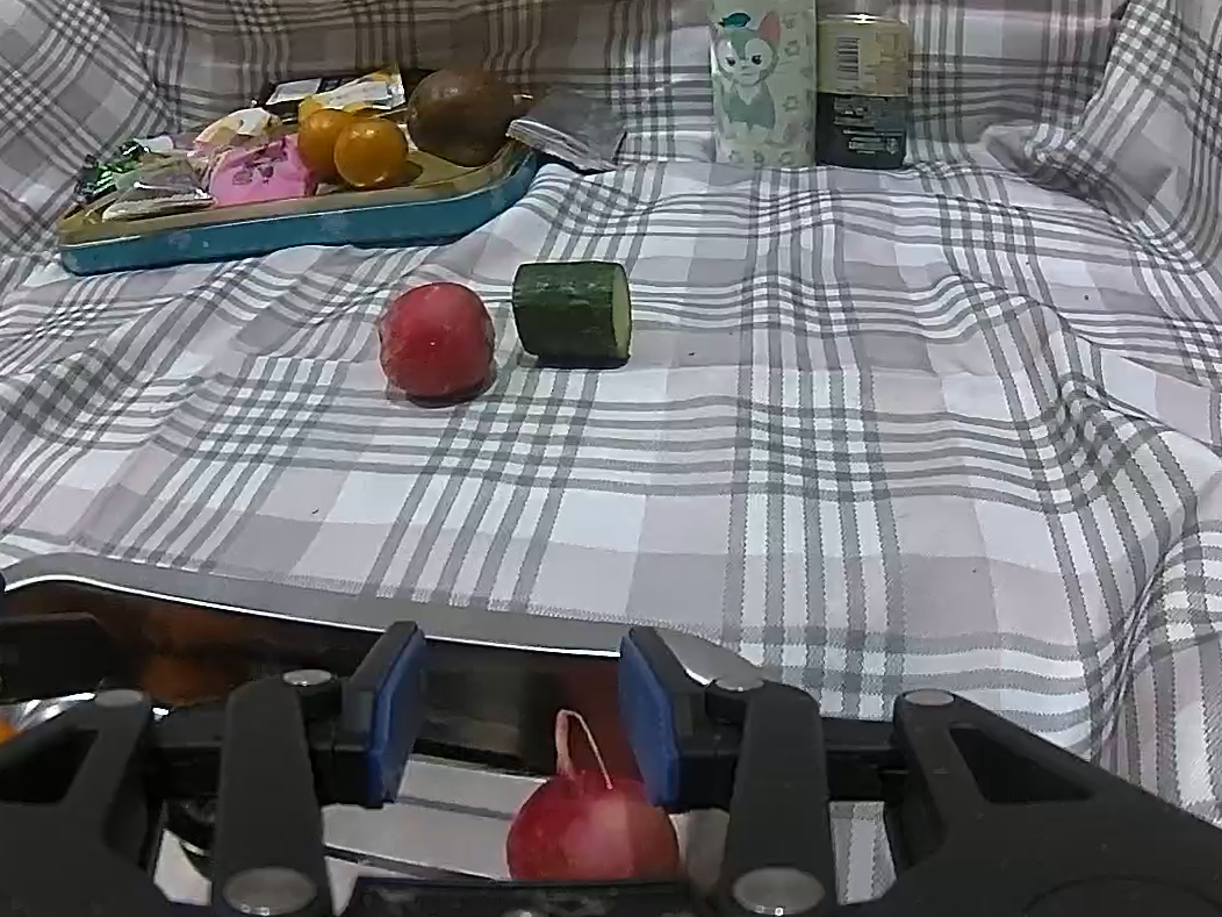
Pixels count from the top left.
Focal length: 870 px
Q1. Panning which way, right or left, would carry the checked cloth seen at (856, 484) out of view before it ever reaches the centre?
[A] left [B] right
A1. [A] left

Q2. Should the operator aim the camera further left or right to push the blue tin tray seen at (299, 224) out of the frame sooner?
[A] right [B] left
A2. [A] right

